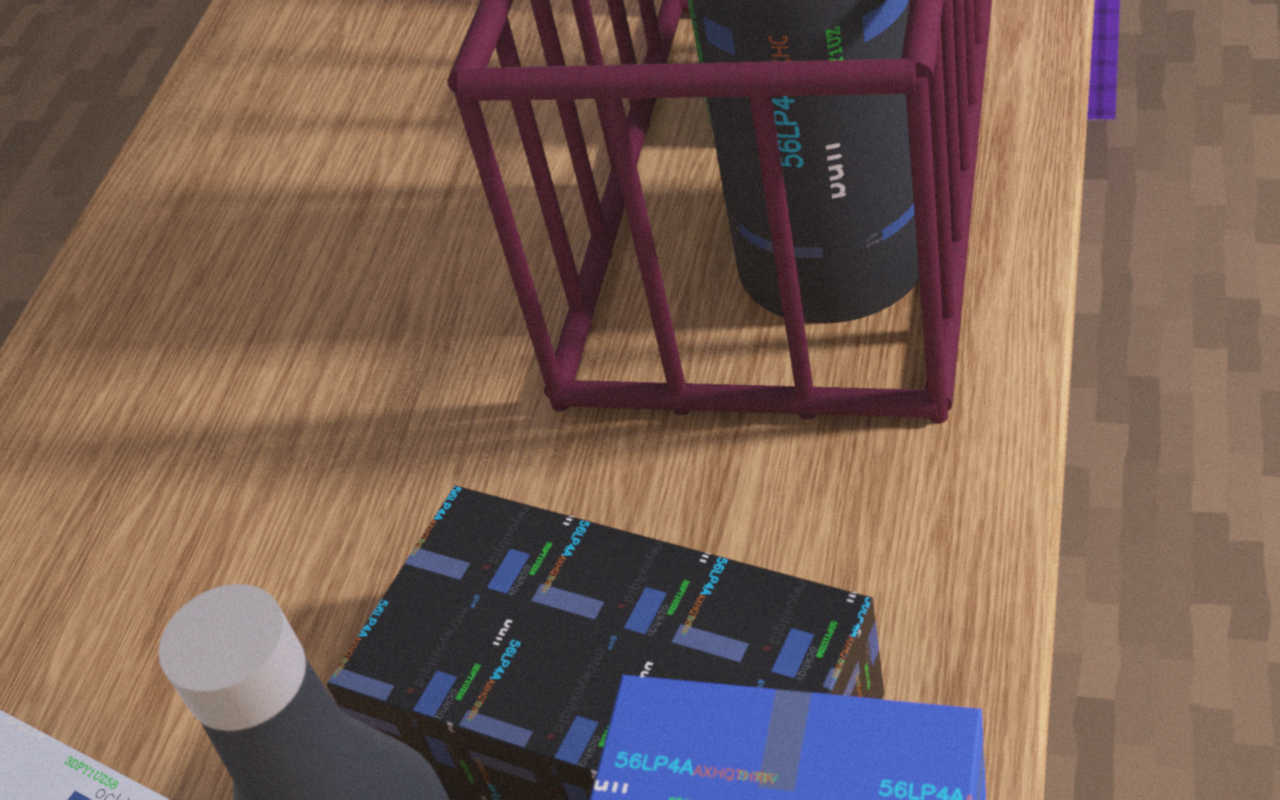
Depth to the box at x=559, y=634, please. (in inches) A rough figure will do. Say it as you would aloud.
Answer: Twenty-three inches.
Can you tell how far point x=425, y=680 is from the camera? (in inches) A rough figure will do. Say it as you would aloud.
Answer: Twenty-three inches.
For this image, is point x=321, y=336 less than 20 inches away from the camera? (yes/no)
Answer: No.
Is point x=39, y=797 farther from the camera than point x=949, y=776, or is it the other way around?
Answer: Point x=39, y=797.
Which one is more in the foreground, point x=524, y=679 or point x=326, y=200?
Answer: Point x=524, y=679.
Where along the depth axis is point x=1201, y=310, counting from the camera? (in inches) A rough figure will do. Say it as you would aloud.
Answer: Sixty-one inches.
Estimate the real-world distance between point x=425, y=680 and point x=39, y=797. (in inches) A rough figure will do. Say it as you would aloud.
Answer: Seven inches.
